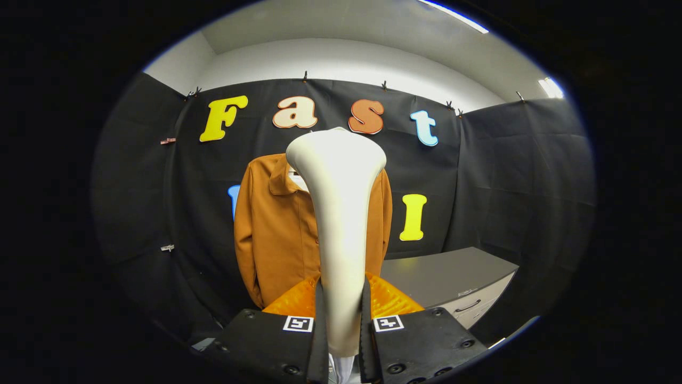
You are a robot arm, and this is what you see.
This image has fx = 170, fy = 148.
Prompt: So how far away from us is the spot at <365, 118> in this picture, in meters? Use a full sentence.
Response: The camera is separated from the spot at <365, 118> by 0.848 m.

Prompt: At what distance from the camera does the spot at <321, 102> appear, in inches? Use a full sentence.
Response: From the viewpoint of this photo, the spot at <321, 102> is 31.2 in away.

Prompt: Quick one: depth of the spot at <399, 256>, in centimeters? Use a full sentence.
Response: The range from the camera to the spot at <399, 256> is 96.4 cm.

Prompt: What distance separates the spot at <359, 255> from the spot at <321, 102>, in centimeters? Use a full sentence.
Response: The Euclidean distance from the spot at <359, 255> to the spot at <321, 102> measures 94.4 cm.

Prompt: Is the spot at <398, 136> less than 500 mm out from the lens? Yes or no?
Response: no

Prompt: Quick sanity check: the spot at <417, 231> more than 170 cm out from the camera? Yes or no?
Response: no

